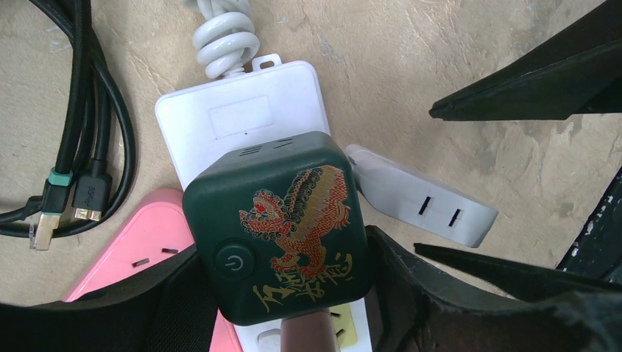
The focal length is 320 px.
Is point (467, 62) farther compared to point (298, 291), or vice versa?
point (467, 62)

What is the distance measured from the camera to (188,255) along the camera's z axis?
0.106 meters

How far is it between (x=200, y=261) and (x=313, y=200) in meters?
0.043

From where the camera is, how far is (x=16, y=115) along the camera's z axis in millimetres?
164

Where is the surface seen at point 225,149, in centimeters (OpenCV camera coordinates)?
(-4.1, -1.3, 15.3)

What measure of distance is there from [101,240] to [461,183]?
22.8cm

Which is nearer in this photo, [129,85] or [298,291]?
[298,291]

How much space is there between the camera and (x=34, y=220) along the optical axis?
0.172 metres

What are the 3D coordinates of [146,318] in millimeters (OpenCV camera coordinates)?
(-37, 32, 71)

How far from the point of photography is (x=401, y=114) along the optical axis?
0.196 metres

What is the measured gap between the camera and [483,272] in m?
0.109

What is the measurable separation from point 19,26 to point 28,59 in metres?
0.015

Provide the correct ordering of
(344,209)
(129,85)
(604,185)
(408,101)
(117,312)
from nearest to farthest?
(117,312)
(344,209)
(129,85)
(408,101)
(604,185)

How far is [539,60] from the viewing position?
0.108 metres

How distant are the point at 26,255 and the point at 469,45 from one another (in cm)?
28.8

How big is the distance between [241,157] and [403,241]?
14.0 centimetres

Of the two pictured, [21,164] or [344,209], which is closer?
[344,209]

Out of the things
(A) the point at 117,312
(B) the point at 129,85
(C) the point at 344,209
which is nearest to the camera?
(A) the point at 117,312

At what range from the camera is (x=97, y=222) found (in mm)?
177

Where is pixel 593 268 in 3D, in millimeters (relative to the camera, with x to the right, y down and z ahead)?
(223, 73, 242)

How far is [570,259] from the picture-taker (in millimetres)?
239

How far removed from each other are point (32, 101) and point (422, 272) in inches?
7.96

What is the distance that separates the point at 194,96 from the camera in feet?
0.480
